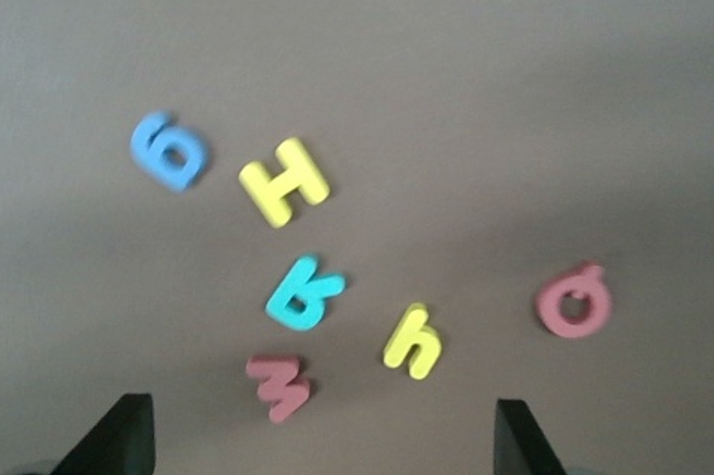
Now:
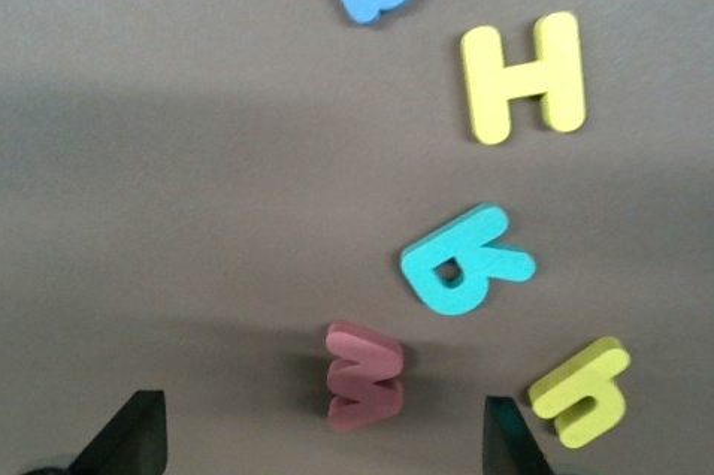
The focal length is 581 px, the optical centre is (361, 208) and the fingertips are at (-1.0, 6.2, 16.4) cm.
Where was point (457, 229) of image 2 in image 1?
[288, 277]
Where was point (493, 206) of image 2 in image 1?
[303, 257]
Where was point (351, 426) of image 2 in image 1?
[284, 417]
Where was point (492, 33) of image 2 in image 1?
[253, 167]
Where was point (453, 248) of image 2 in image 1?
[292, 289]
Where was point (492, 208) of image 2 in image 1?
[303, 258]
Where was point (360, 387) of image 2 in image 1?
[279, 391]
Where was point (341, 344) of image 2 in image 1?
[255, 369]
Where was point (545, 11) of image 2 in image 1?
[281, 142]
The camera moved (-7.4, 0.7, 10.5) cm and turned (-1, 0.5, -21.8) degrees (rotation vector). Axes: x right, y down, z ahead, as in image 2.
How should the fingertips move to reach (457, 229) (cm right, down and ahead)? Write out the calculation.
In image 1: (288, 277)
Lens distortion: small
With the camera's turn undone = (288, 277) rotated by (1, -0.5, 21.8) degrees = (265, 234)
Parallax in x = 265 − 457 = -192 px
Pixels from centre = 265 − 361 = -96 px
Depth = (focal length × move right − pixels from centre × move ahead) ÷ parallax = (581 × (-7.4) − (-96) × 10.5) ÷ (-192) = (-4299.4 − (-1008)) ÷ (-192) = -3291.4 ÷ (-192) = 17.1 cm
Right of the camera = (x − centre x) × depth ÷ focal length = (457 − 361) × 17.1 ÷ 581 = 2.8 cm
Down from the camera = (y − centre y) × depth ÷ focal length = (229 − 208) × 17.1 ÷ 581 = 0.6 cm
Offset = (right, down, depth) − fingertips = (2.8, 0.6, 17.1) − (-1.0, 6.2, 16.4) = (3.8, -5.6, 0.7) cm
Between the fingers? no
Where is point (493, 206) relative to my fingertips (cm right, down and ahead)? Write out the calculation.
In image 1: (303, 257)
Lens distortion: small
With the camera's turn undone = (303, 257) rotated by (1, -0.5, 21.8) degrees = (286, 221)
Parallax in x = 286 − 493 = -207 px
Pixels from centre = 286 − 361 = -75 px
Depth = (focal length × move right − pixels from centre × move ahead) ÷ parallax = (581 × (-7.4) − (-75) × 10.5) ÷ (-207) = (-4299.4 − (-787.5)) ÷ (-207) = -3511.9 ÷ (-207) = 17.0 cm
Right of the camera = (x − centre x) × depth ÷ focal length = (493 − 361) × 17.0 ÷ 581 = 3.9 cm
Down from the camera = (y − centre y) × depth ÷ focal length = (206 − 208) × 17.0 ÷ 581 = -0.1 cm
Offset = (right, down, depth) − fingertips = (3.9, -0.1, 17.0) − (-1.0, 6.2, 16.4) = (4.9, -6.3, 0.6) cm
Between the fingers? no
